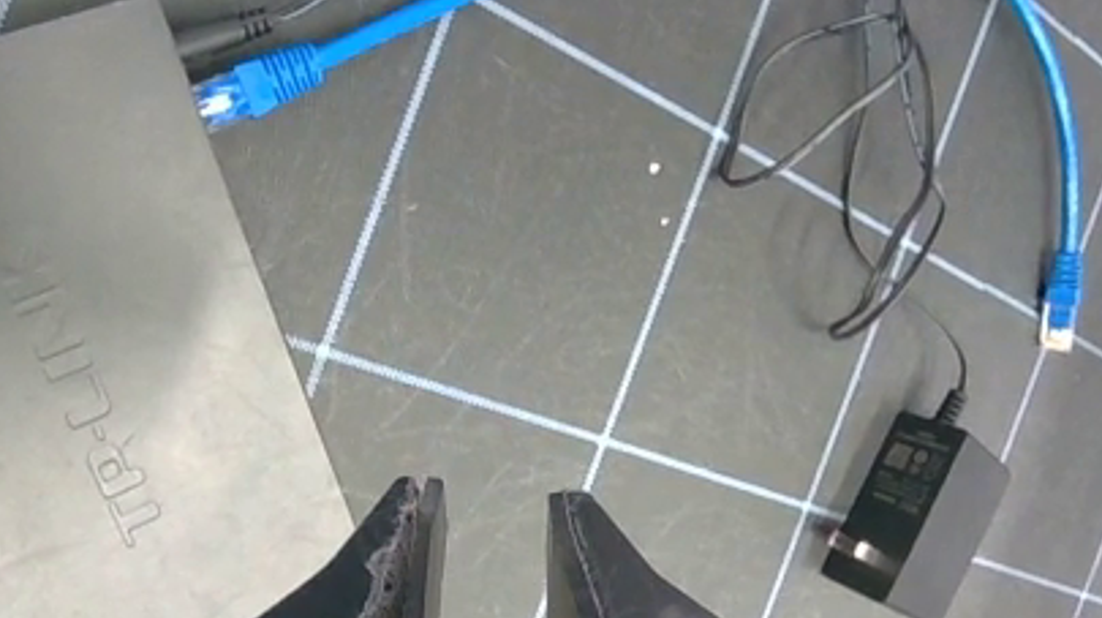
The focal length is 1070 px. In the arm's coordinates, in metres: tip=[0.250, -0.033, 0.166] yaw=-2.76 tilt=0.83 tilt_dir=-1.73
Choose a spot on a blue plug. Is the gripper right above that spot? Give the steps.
Blue plug: at (257, 88)
Spot straight below the gripper: (228, 357)
Error right in the image ≈ 0.012 m
Error up in the image ≈ 0.064 m
Image right, in the arm's axes = (cos(yaw), sin(yaw)) = (cos(-2.76), sin(-2.76)) = (-0.928, -0.372)
Image up, in the arm's axes = (-sin(yaw), cos(yaw)) = (0.372, -0.928)
Move = error right * image right + error up * image up = 0.012 * (-0.928, -0.372) + 0.064 * (0.372, -0.928) = (0.013, -0.064) m
Target = tip + move = (0.250, -0.033) + (0.013, -0.064) = (0.263, -0.097) m
Length of the move = sqrt(0.013^2 + (-0.064)^2) = 0.065 m
Lined up (within 0.02 m)? 0.065 >= 0.02, so no
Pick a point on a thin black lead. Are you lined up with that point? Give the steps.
Thin black lead: at (229, 31)
Spot straight below the gripper: (228, 357)
Error right in the image ≈ 0.005 m
Error up in the image ≈ 0.077 m
Image right, in the arm's axes = (cos(yaw), sin(yaw)) = (cos(-2.76), sin(-2.76)) = (-0.928, -0.372)
Image up, in the arm's axes = (-sin(yaw), cos(yaw)) = (0.372, -0.928)
Move = error right * image right + error up * image up = 0.005 * (-0.928, -0.372) + 0.077 * (0.372, -0.928) = (0.024, -0.073) m
Target = tip + move = (0.250, -0.033) + (0.024, -0.073) = (0.274, -0.106) m
Length of the move = sqrt(0.024^2 + (-0.073)^2) = 0.077 m
Lined up (within 0.02 m)? 0.077 >= 0.02, so no
